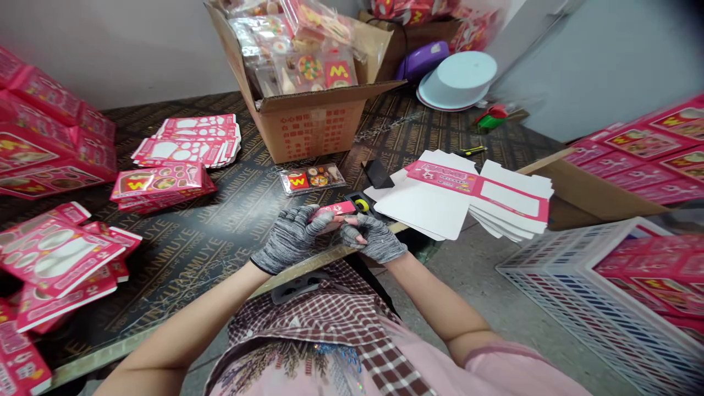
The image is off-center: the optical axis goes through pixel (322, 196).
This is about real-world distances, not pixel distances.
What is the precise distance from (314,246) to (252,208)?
227 mm

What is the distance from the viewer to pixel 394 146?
2.174 ft

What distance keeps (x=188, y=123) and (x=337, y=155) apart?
0.565 metres

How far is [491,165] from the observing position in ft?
1.924

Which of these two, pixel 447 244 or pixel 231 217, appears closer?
pixel 231 217

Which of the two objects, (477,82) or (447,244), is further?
(447,244)

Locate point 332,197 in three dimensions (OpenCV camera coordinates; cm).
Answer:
(3.1, 0.4, 53.5)

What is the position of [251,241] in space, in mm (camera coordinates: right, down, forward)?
(-186, 155, 458)

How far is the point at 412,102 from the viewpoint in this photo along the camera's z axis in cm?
82.6

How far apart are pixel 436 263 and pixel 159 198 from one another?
53.53 inches

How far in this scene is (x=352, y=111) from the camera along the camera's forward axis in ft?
1.573

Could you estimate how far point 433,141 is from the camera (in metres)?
0.686

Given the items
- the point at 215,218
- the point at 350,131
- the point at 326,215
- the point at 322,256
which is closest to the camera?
the point at 326,215

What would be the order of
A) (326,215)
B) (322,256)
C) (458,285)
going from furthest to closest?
(458,285), (322,256), (326,215)

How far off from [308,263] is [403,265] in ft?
0.719

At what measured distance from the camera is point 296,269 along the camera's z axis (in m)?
0.406

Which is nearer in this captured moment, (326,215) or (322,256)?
(326,215)

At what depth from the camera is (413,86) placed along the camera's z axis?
87.9cm

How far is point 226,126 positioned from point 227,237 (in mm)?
531

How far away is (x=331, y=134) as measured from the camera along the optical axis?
53.0 cm

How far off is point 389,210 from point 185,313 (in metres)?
0.488

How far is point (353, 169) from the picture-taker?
0.593 metres

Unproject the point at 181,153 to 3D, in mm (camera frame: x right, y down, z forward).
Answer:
(-441, -178, 547)
